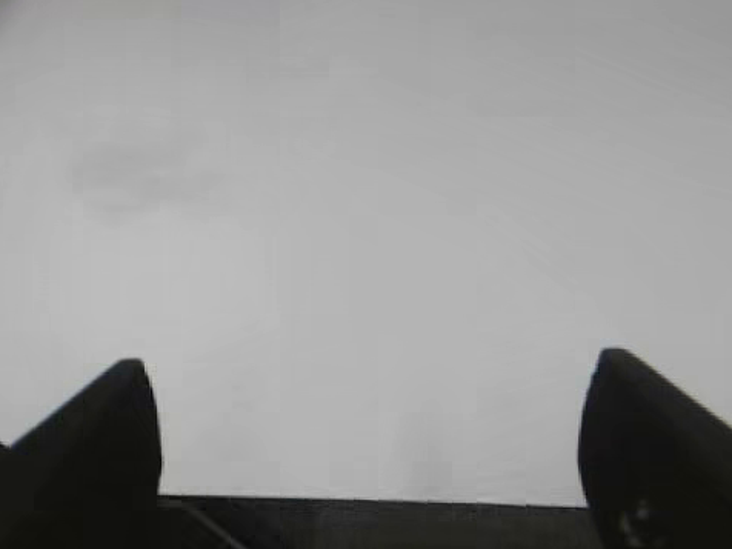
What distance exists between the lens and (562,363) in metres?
0.318

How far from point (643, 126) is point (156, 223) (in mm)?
216

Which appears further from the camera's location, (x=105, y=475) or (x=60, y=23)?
(x=60, y=23)

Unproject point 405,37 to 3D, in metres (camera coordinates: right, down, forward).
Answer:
(0.017, -0.105, 0.333)

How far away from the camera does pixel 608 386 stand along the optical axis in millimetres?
108

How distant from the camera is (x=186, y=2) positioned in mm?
330

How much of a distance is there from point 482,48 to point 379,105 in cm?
5.3

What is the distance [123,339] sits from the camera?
313mm

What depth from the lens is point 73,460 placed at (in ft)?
0.300

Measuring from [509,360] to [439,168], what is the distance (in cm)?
8.8

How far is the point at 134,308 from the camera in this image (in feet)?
1.031

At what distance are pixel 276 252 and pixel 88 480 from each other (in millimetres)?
227

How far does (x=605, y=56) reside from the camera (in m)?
0.336

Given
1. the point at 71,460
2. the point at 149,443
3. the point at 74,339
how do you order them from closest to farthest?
1. the point at 71,460
2. the point at 149,443
3. the point at 74,339

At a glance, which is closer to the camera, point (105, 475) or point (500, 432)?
point (105, 475)

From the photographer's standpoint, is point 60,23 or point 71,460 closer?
point 71,460

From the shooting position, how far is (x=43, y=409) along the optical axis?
1.011 ft

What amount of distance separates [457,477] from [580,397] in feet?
0.202

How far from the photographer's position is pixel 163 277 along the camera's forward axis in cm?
31.6

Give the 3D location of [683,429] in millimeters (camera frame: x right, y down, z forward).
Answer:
(39, 19, 92)

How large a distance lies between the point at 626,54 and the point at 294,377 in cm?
20.5

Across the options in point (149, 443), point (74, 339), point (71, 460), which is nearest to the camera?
point (71, 460)

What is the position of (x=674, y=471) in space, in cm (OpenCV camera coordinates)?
(3.7, 2.3, 9.0)
